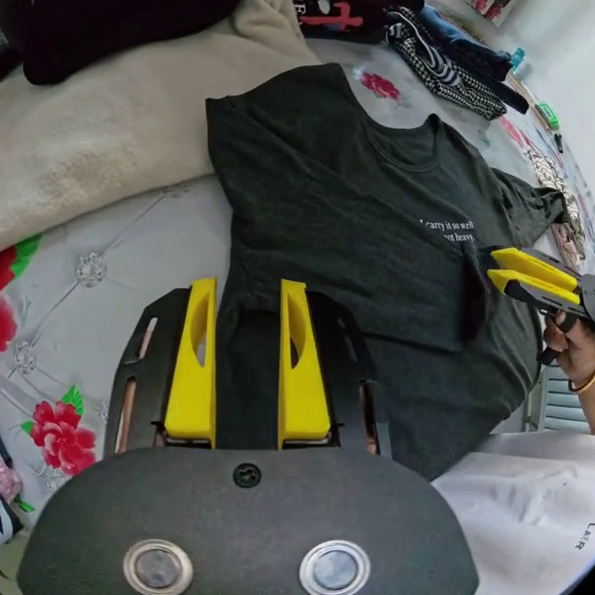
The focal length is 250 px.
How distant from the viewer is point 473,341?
12.08 inches

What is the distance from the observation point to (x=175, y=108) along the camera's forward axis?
20.8 centimetres

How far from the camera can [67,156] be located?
0.160 metres

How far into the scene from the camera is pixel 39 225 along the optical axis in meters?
0.161

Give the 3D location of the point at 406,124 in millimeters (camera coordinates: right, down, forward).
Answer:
(205, -296, 359)

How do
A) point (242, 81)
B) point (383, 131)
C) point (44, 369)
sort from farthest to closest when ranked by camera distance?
1. point (383, 131)
2. point (242, 81)
3. point (44, 369)

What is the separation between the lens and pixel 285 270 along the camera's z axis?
0.239m

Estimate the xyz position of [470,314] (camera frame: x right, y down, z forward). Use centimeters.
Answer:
(24.6, 2.7, 31.2)

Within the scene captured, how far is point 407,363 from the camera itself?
0.891 ft

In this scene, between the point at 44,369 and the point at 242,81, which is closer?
the point at 44,369

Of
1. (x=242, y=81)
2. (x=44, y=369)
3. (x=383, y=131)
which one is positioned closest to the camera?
(x=44, y=369)

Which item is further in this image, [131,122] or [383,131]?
[383,131]

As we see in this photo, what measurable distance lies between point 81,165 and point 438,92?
0.695 m

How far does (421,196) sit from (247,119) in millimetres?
256

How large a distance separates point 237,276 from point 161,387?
0.162m

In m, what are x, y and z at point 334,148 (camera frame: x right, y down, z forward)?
(0.049, -0.172, 0.261)

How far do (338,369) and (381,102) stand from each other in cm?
47.6

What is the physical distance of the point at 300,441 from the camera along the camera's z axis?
0.066m

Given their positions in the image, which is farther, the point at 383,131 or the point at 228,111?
the point at 383,131

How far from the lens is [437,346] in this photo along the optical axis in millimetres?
286

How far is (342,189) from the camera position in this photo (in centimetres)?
27.2

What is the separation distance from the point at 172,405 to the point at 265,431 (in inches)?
7.29

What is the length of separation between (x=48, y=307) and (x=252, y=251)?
0.225 meters
